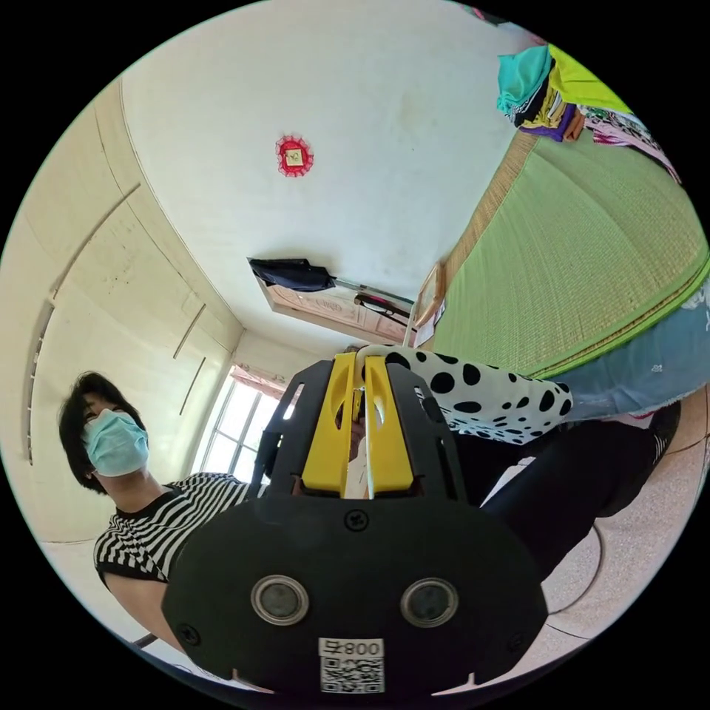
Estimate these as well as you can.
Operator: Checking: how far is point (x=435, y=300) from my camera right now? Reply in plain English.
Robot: Around 120 centimetres.
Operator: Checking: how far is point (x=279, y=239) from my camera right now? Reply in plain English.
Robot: Around 156 centimetres.
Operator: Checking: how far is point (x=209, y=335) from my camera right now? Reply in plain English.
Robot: Around 291 centimetres.
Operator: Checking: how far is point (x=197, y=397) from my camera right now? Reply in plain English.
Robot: Around 305 centimetres.
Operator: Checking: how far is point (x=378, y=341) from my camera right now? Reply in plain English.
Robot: Around 276 centimetres.
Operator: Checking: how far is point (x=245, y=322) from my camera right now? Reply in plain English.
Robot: Around 357 centimetres.
